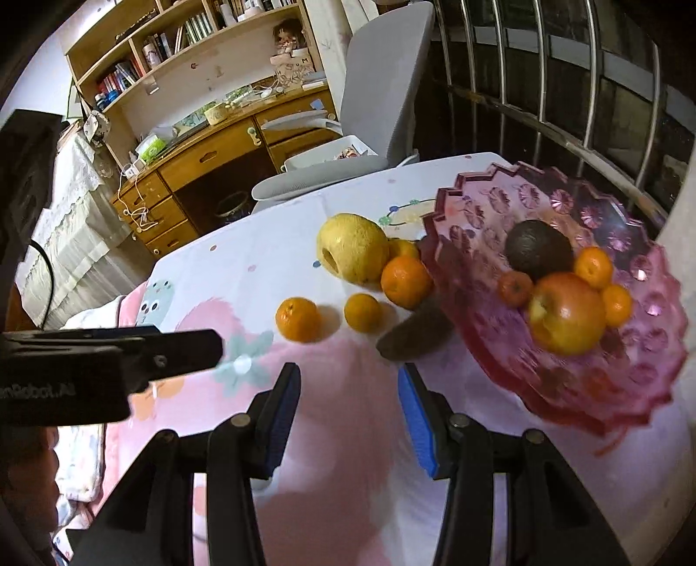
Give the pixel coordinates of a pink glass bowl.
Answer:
[470, 213]

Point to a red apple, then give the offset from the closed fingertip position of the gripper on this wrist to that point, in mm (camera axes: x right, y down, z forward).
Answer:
(565,312), offset (149, -28, 10)

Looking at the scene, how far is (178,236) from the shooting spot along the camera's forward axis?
44.81 inches

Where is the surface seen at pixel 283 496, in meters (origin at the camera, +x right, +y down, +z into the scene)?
(-0.052, 0.156, 0.165)

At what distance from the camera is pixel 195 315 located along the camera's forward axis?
11.88 inches

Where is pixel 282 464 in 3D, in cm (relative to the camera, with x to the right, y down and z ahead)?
(-5.4, 13.3, 18.1)

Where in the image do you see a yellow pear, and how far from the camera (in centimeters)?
(352,247), 21.7 centimeters

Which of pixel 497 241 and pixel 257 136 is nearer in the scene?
pixel 497 241

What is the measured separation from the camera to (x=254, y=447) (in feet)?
0.227

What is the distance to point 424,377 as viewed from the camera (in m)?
0.200

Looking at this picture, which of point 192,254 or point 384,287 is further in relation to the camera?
point 192,254

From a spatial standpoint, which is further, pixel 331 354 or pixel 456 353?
pixel 331 354

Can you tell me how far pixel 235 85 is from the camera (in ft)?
3.377

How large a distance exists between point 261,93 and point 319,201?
1151 mm

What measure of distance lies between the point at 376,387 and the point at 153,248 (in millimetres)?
1460

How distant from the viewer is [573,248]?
0.216 m

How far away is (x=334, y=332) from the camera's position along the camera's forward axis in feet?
0.799

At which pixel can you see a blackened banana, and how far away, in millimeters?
[409,333], 203 millimeters

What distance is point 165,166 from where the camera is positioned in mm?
853

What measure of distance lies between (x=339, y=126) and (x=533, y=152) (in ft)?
2.142

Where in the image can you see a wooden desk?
(208,174)

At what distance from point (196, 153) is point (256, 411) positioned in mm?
1194

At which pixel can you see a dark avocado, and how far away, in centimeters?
[537, 249], 18.4 centimeters
